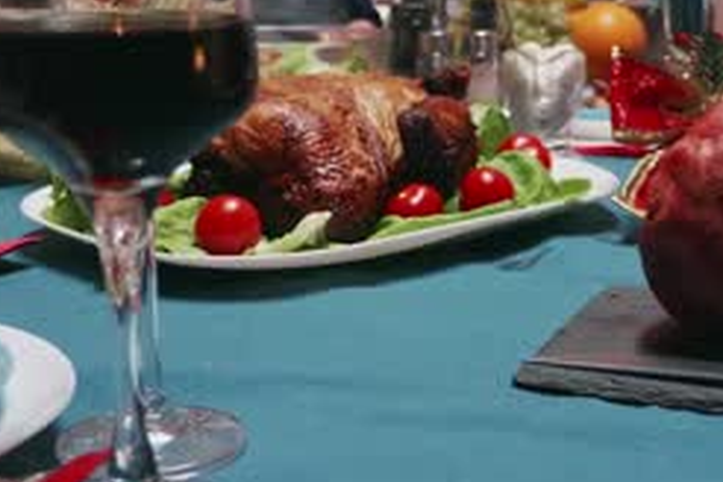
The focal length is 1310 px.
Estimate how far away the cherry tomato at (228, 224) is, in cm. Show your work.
Edge pixels: (194, 226), (263, 226)
True span ≈ 5.1 cm
Span in the image = 263 − 194 = 69 px
Depth = focal length × true span / span in the image = 1310 × 5.1 / 69 = 96.8 cm
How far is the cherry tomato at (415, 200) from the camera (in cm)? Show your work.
Edge pixels: (386, 209), (445, 204)
True span ≈ 4.9 cm
Span in the image = √((445 − 386)² + (209 − 204)²) = 59 px
Depth = focal length × true span / span in the image = 1310 × 4.9 / 59 = 108.8 cm
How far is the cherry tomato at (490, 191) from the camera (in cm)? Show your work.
Edge pixels: (459, 189), (516, 189)
True span ≈ 4.7 cm
Span in the image = 516 − 459 = 57 px
Depth = focal length × true span / span in the image = 1310 × 4.7 / 57 = 108.0 cm
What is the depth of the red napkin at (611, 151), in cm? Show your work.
Edge pixels: (567, 147), (654, 151)
True span ≈ 10.0 cm
Span in the image = √((654 − 567)² + (151 − 147)²) = 87 px
Depth = focal length × true span / span in the image = 1310 × 10.0 / 87 = 150.6 cm
